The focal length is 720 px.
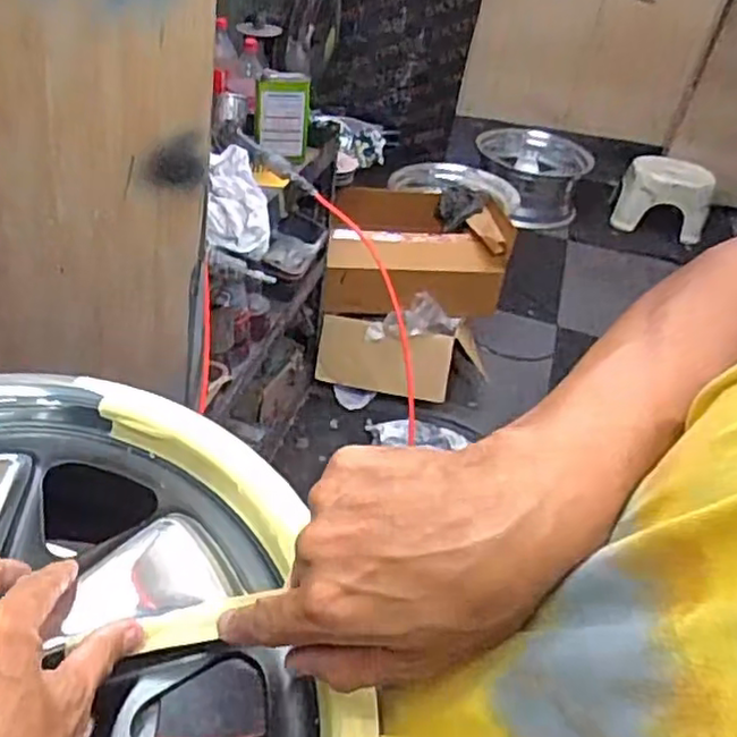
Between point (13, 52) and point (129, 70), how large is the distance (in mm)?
168

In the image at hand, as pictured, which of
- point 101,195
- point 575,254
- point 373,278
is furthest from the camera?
point 575,254

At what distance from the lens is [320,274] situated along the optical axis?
1.68 meters

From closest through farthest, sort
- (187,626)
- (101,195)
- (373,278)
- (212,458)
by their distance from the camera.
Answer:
(187,626) → (212,458) → (101,195) → (373,278)

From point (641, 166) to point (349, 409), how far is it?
1.54 metres

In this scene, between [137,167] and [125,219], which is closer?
[137,167]

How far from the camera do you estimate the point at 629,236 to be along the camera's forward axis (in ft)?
8.72

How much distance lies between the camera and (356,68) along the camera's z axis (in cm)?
266.1

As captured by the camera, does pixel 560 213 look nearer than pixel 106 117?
No

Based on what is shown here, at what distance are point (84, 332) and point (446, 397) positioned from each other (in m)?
1.03

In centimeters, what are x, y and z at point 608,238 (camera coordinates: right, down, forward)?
(81.7, -47.6, 264.4)

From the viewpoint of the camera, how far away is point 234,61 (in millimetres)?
1548

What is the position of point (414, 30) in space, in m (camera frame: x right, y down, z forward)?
(0.168, -1.298, 2.655)

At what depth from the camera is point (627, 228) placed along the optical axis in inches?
105.27

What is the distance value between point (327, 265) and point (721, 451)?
1.46 m

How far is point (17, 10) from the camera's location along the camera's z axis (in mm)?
746

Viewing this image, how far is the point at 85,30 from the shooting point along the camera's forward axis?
2.345 feet

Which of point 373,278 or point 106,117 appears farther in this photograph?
point 373,278

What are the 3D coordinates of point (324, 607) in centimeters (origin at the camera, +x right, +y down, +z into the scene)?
(-2.0, 9.3, 30.3)

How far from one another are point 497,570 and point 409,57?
270.1 cm

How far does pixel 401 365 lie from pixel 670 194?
4.774 ft

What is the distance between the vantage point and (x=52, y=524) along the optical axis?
0.55 metres

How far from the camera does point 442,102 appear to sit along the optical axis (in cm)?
278.4
